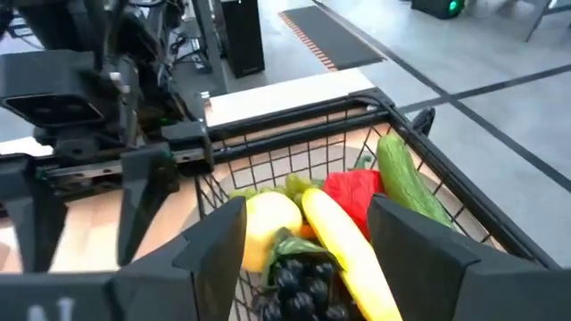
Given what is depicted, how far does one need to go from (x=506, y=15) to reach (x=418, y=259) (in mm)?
4048

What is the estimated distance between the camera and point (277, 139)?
452 mm

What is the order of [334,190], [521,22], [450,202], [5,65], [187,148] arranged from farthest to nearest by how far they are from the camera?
[521,22] → [450,202] → [334,190] → [187,148] → [5,65]

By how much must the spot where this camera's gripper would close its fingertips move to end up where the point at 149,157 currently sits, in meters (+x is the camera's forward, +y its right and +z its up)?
(0.103, -0.111, 0.021)

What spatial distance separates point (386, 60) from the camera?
7.923 ft

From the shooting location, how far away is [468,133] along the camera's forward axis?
1.715m

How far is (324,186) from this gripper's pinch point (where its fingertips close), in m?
0.200

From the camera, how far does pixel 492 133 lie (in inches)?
67.07

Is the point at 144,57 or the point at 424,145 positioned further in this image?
the point at 424,145

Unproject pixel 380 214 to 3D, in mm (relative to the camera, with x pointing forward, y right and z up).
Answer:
(95, 32, -18)

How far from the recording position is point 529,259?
0.991 ft

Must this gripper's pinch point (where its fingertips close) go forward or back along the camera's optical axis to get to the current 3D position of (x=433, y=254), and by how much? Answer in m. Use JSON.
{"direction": "back", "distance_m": 0.040}

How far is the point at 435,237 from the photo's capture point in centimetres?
7.2

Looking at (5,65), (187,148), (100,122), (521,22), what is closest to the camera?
(5,65)

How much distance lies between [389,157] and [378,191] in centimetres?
3.5

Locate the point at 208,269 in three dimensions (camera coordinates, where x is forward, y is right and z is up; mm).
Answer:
(63, -17, -24)

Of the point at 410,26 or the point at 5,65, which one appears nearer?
the point at 5,65

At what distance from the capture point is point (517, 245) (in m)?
0.312

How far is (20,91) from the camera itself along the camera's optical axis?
6.39 inches

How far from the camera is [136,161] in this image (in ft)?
0.685

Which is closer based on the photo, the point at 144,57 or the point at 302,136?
the point at 144,57

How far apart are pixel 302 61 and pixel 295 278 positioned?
232.6 cm

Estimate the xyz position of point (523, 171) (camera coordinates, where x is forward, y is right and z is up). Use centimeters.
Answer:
(148.0, 124.0, -5.9)

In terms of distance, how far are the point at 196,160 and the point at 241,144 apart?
0.192 meters

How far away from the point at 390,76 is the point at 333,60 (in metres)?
0.481

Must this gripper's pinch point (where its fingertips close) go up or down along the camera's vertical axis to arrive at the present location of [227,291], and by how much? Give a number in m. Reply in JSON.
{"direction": "down", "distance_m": 0.018}

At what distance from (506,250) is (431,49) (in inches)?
105.22
